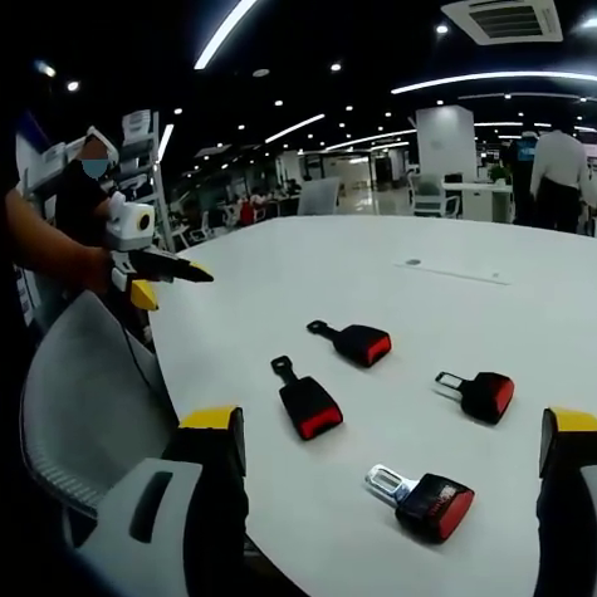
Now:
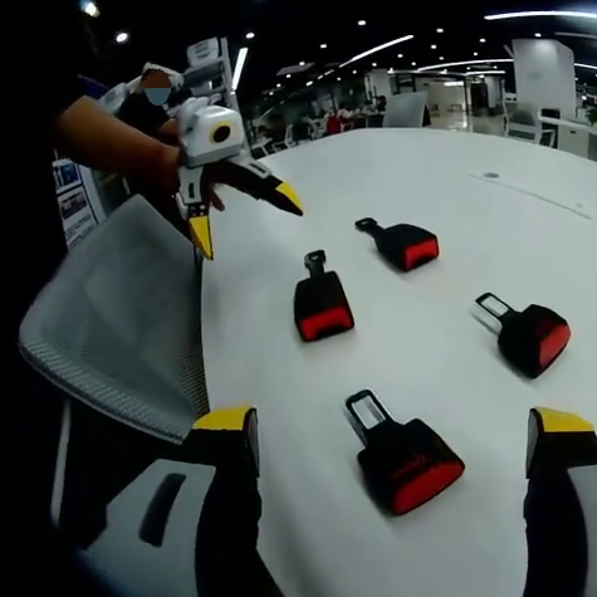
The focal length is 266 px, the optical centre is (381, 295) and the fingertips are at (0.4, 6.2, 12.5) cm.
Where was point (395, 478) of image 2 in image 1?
[433, 514]
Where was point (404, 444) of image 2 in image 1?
[426, 490]
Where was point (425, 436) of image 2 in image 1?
[439, 481]
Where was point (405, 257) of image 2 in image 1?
[367, 355]
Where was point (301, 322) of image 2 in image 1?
[300, 425]
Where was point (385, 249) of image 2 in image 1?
[344, 349]
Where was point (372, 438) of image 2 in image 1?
[399, 498]
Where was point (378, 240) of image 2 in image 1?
[335, 342]
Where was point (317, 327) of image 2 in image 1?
[313, 427]
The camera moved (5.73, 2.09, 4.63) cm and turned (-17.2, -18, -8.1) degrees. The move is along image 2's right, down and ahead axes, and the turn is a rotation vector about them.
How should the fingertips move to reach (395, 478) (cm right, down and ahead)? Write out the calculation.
Match in image 1: (433, 514)
Lens distortion: large, but it has little effect on this depth
With the camera's turn undone = (433, 514) rotated by (17.2, 18, 8.1) degrees = (485, 426)
Parallax in x = 485 - 395 = 90 px
Pixels from centre = 485 - 381 = 104 px
Depth = (focal length * move right - pixels from centre * move ahead) / parallax = (266 * 5.73 - 104 * 4.63) / 90 = (1524.18 - 481.52) / 90 = 1042.66 / 90 = 11.6 cm
Right of the camera ≈ 0.8 cm
Down from the camera ≈ 9.7 cm
From the fingertips = (right, down, depth) - fingertips = (0.8, 9.7, 11.6) - (0.4, 6.2, 12.5) = (0.4, 3.5, -0.9) cm
Between the fingers? no
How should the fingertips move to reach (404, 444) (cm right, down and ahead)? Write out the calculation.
Match in image 1: (426, 490)
Lens distortion: large, but it has little effect on this depth
With the camera's turn undone = (426, 490) rotated by (17.2, 18, 8.1) degrees = (483, 407)
Parallax in x = 483 - 404 = 79 px
Pixels from centre = 483 - 381 = 102 px
Depth = (focal length * move right - pixels from centre * move ahead) / parallax = (266 * 5.73 - 102 * 4.63) / 79 = (1524.18 - 472.26) / 79 = 1051.92 / 79 = 13.3 cm
Right of the camera ≈ 1.3 cm
Down from the camera ≈ 8.4 cm
From the fingertips = (right, down, depth) - fingertips = (1.3, 8.4, 13.3) - (0.4, 6.2, 12.5) = (0.9, 2.2, 0.8) cm
Between the fingers? no
